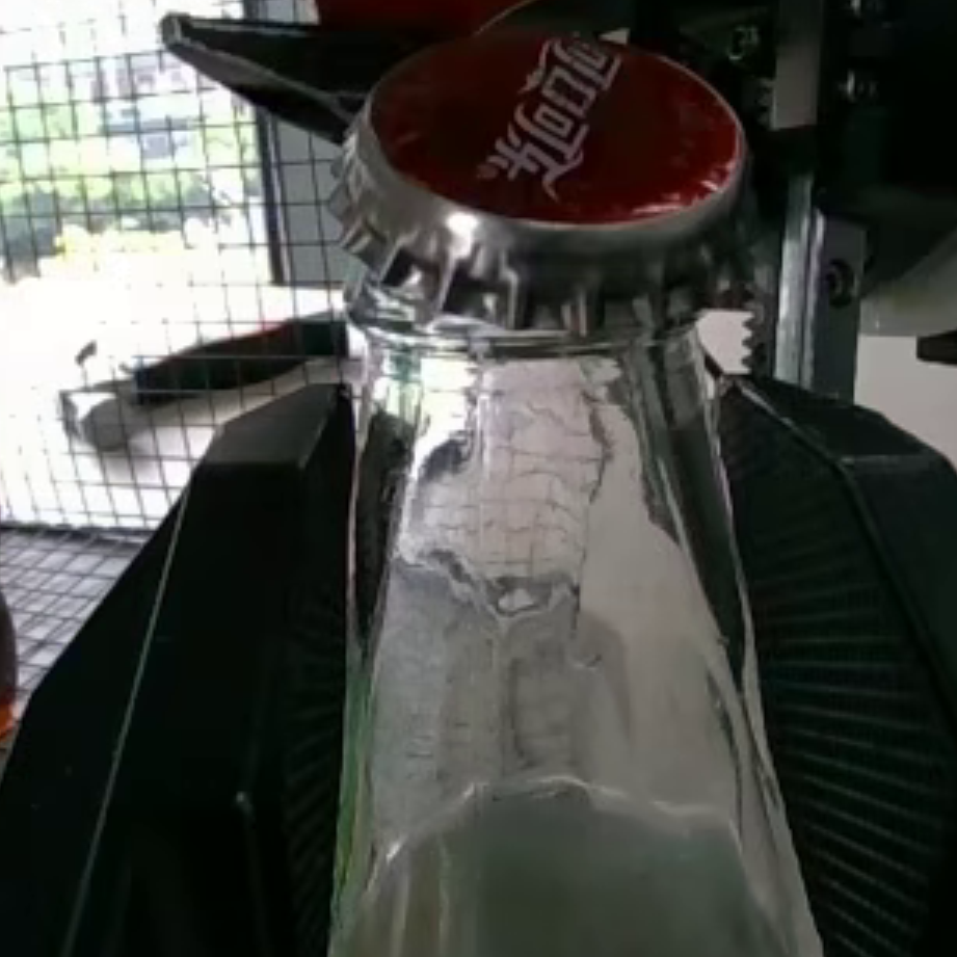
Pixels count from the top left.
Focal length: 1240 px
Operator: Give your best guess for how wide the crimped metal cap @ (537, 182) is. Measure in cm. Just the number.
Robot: 2.9
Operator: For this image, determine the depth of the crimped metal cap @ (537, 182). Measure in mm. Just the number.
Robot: 85
